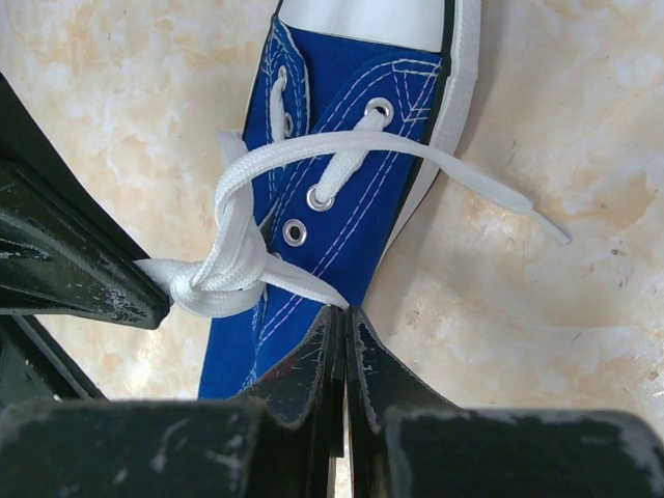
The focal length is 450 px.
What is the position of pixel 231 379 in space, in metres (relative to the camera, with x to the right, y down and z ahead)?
(-0.046, 0.060, 0.210)

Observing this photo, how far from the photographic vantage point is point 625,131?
0.147 metres

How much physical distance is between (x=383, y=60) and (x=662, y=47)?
3.58 inches

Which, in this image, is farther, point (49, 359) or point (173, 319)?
point (49, 359)

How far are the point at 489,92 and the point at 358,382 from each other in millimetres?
132

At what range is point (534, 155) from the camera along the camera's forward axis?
0.163m

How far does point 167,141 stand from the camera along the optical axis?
26.4 centimetres

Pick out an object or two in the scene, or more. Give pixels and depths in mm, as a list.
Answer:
- knot (218,276): 138 mm
- shoe (352,208): 154 mm

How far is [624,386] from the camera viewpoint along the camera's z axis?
6.13 inches

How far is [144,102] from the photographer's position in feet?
0.885

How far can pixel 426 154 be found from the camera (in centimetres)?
14.9

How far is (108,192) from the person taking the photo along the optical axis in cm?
29.8

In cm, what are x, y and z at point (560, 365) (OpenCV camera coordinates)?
(8.8, 4.5, 16.7)

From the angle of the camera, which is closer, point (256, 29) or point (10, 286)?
point (10, 286)

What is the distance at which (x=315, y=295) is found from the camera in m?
0.149

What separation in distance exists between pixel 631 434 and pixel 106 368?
35.2 cm

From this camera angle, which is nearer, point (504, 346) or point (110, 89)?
point (504, 346)

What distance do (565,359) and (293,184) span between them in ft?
0.398
